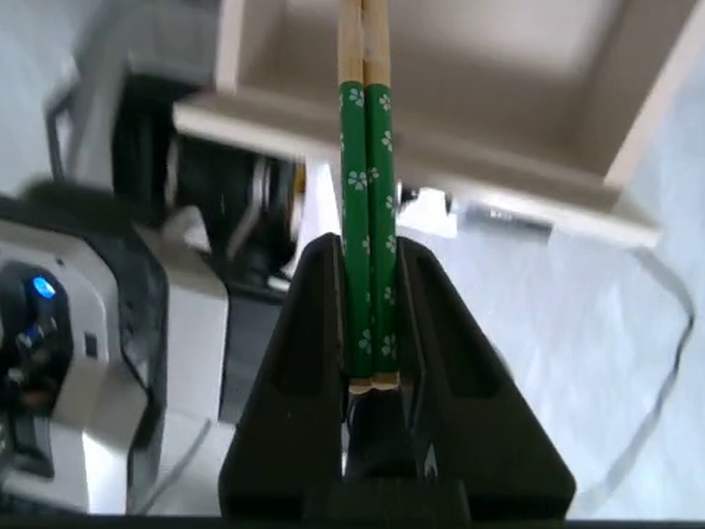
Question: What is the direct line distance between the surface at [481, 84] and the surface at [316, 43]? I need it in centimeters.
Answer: Around 17.8 cm, point to point.

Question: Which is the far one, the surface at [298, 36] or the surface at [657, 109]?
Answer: The surface at [298, 36] is deeper.

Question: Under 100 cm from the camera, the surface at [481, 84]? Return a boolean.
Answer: true

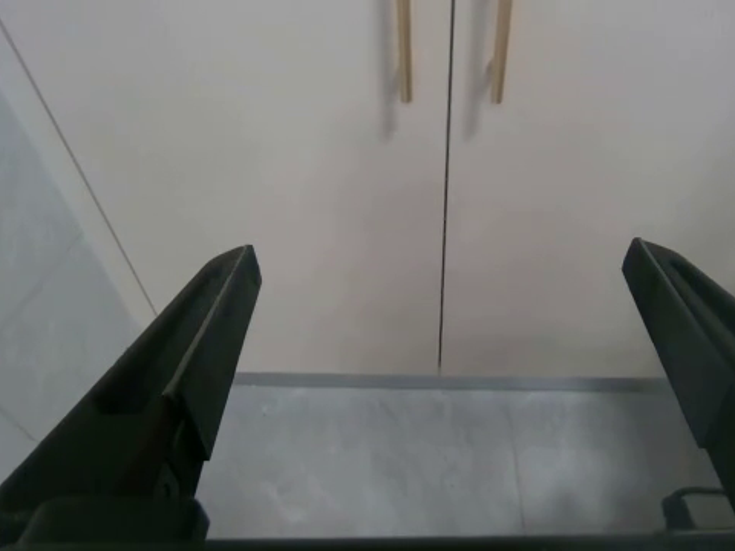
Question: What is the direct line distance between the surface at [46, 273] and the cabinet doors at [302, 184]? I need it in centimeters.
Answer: Around 29.3 cm, point to point.

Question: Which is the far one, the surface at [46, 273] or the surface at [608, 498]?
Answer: The surface at [608, 498] is deeper.

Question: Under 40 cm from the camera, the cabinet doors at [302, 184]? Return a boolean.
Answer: false

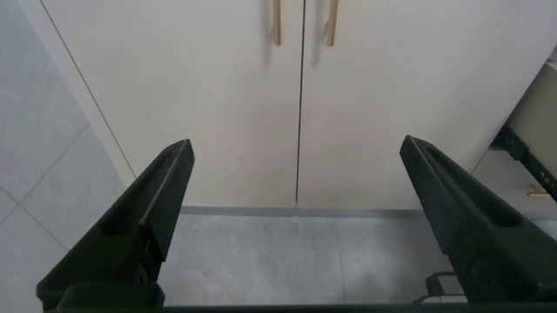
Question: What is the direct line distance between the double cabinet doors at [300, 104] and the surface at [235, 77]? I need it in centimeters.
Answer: Around 12.7 cm, point to point.

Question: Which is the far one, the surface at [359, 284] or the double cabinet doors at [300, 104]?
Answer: The surface at [359, 284] is deeper.

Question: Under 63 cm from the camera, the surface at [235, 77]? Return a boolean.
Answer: true

